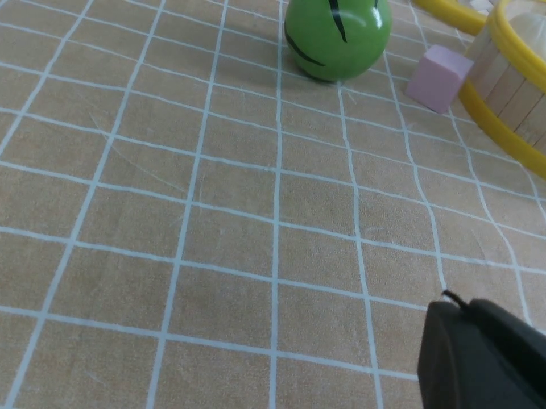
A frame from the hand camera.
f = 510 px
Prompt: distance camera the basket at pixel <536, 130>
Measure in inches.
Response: 15.1 inches.

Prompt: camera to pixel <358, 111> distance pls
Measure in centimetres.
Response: 38.7 centimetres.

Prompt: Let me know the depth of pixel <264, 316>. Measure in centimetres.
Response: 23.9 centimetres.

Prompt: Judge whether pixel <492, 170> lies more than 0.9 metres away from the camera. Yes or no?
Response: No.

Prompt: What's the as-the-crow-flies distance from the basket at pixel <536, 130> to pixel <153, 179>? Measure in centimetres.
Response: 28.1 centimetres.

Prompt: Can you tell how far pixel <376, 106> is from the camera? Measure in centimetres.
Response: 40.1 centimetres.

